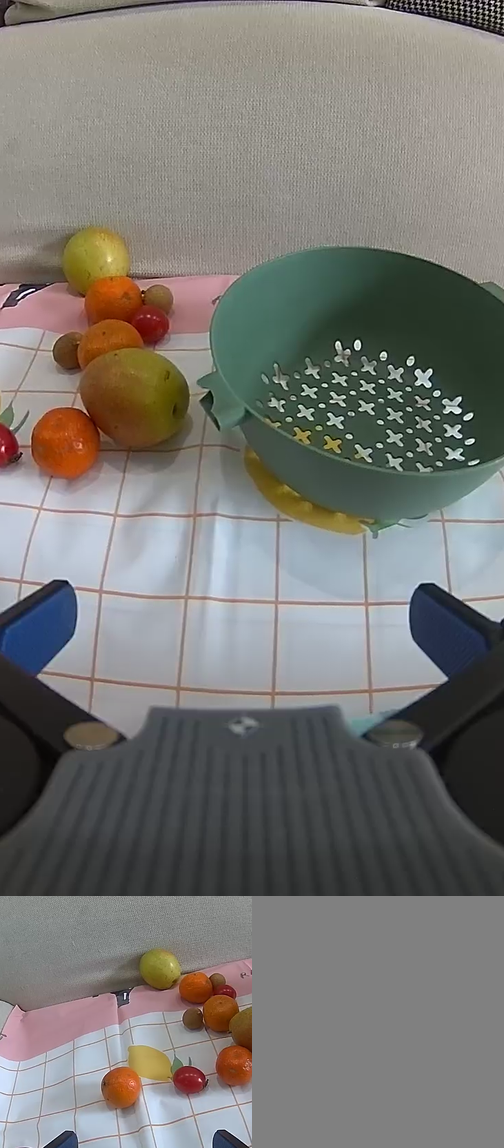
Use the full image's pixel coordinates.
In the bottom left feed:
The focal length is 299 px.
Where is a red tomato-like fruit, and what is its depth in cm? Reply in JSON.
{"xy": [189, 1079], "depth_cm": 31.2}
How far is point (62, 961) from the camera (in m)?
0.478
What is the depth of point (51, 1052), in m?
0.421
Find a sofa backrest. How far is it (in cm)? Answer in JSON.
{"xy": [143, 899], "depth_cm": 43.6}
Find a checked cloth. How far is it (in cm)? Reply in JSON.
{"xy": [183, 1118], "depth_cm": 30.5}
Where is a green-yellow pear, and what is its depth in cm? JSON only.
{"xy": [159, 968], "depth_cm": 44.8}
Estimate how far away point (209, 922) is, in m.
0.459
